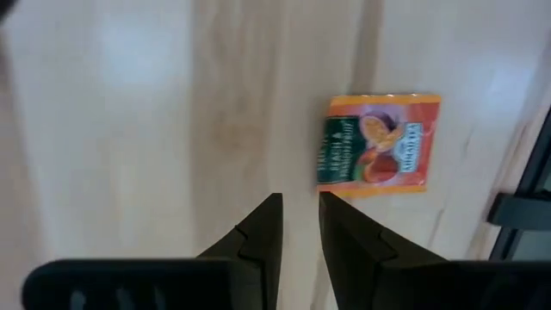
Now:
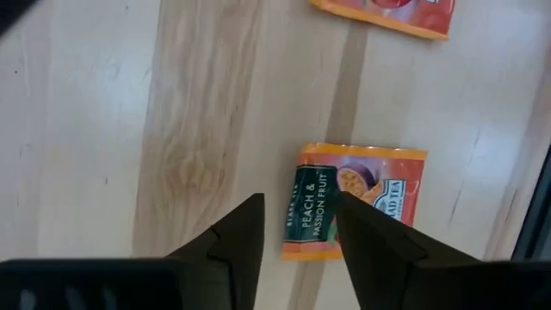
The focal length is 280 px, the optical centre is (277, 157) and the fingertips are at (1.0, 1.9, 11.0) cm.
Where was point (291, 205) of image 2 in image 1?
[321, 152]
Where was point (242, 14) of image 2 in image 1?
out of view
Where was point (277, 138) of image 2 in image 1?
[306, 94]
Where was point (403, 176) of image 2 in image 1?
[420, 118]
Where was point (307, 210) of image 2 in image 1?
[335, 155]
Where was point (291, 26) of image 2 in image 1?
out of view
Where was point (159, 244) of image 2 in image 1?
[213, 194]
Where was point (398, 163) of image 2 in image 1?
[415, 107]
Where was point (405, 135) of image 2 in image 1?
[421, 81]
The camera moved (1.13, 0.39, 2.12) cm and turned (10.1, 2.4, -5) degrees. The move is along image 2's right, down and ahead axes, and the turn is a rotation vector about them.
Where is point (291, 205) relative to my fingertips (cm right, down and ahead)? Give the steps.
Same point in image 1: (321, 152)
Lens distortion: small
With the camera's turn undone = (321, 152) rotated by (-10.1, -2.4, 5) degrees = (308, 205)
Shift in x = 308 − 291 = 17 px
Pixels from centre = 308 − 277 = 31 px
Depth = (focal length × move right − pixels from centre × move ahead) / shift = (280 × 1.13 − 31 × 2.12) / 17 = (316.4 − 65.72) / 17 = 250.68 / 17 = 14.7 cm
Right of the camera = (x − centre x) × depth / focal length = (291 − 277) × 14.7 / 280 = 0.7 cm
Down from the camera = (y − centre y) × depth / focal length = (205 − 157) × 14.7 / 280 = 2.5 cm
Offset = (right, down, depth) − fingertips = (0.7, 2.5, 14.7) − (1.0, 1.9, 11.0) = (-0.3, 0.6, 3.7) cm
If I closed now, would that point be between the fingertips? no
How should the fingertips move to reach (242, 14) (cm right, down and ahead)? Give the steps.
Same point in image 1: out of view, so can't triangulate
Depth ≈ 13.1 cm
Right of the camera = (x − centre x) × depth / focal length = (242 − 277) × 13.1 / 280 = -1.6 cm
Down from the camera = (y − centre y) × depth / focal length = (14 − 157) × 13.1 / 280 = -6.7 cm
Offset = (right, down, depth) − fingertips = (-1.6, -6.7, 13.1) − (1.0, 1.9, 11.0) = (-2.6, -8.6, 2.1) cm
If I closed now, would that point be between the fingertips? no
